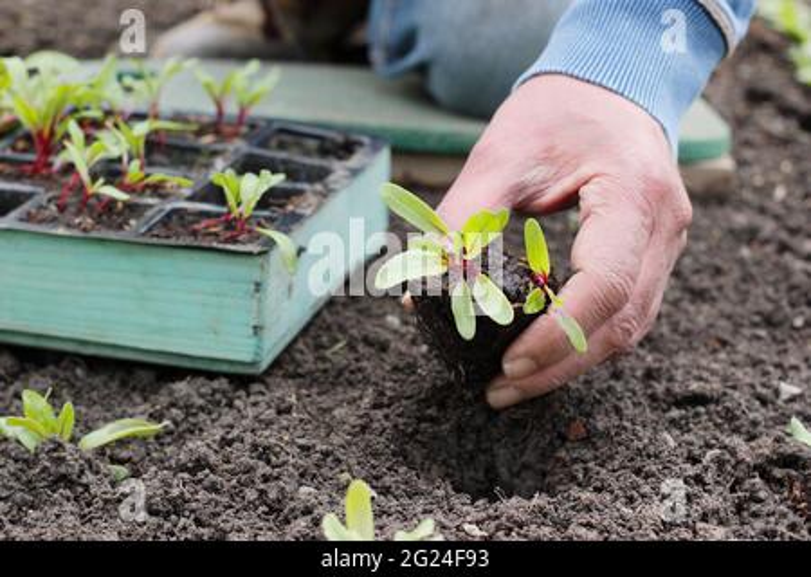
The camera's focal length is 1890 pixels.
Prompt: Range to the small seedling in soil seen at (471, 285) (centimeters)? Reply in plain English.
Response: The small seedling in soil seen at (471, 285) lies at roughly 67.0 cm from the camera.

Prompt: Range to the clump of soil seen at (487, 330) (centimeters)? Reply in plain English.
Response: The clump of soil seen at (487, 330) lies at roughly 70.0 cm from the camera.

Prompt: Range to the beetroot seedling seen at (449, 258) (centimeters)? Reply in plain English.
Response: The beetroot seedling seen at (449, 258) lies at roughly 67.4 cm from the camera.

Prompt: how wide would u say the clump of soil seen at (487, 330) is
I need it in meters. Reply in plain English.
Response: The clump of soil seen at (487, 330) has a width of 0.047 m.

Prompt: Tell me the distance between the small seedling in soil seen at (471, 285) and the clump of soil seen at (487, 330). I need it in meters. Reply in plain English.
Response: A string stretched from the small seedling in soil seen at (471, 285) to the clump of soil seen at (487, 330) would measure 0.035 m.

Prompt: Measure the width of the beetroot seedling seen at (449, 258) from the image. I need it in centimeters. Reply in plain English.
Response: Side to side, the width of the beetroot seedling seen at (449, 258) is about 6.5 cm.

